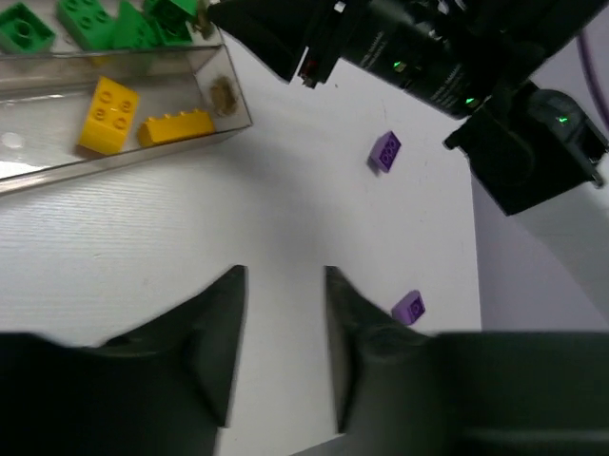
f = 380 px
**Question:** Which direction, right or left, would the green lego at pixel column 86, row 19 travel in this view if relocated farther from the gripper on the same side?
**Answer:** left

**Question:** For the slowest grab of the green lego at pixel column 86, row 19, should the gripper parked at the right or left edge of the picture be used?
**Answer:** right

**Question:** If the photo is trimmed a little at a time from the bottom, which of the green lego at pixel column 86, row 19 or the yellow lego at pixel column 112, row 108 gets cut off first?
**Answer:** the yellow lego

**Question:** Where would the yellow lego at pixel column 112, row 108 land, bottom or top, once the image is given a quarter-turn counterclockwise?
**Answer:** bottom

